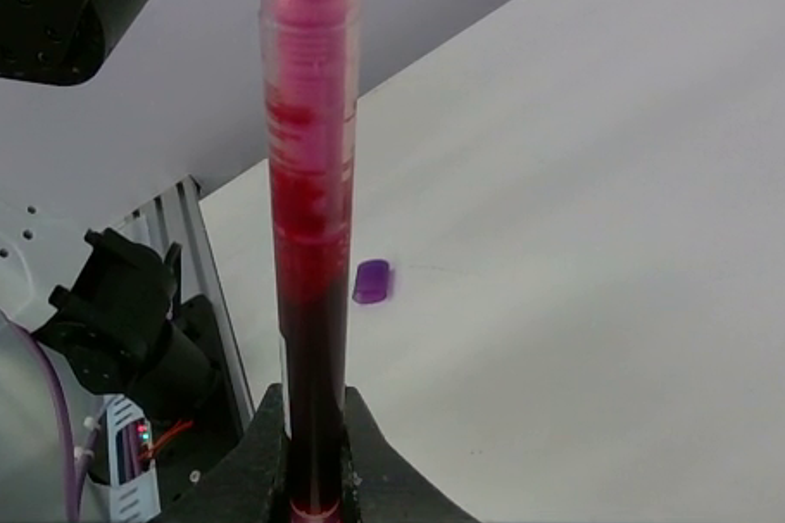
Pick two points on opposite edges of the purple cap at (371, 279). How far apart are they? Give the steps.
Actual span ≈ 3.4 cm
Edge pixels: (371, 259), (371, 302)
Apparent span = 302 - 259 = 43 px
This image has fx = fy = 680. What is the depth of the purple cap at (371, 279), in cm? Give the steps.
Depth = focal length · actual span / apparent span = 680 · 3.4 / 43 = 53.8 cm
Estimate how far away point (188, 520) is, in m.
0.08
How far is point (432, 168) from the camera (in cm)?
56.6
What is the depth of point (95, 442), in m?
0.56
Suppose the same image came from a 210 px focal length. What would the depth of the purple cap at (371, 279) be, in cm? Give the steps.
Depth = focal length · actual span / apparent span = 210 · 3.4 / 43 = 16.6 cm
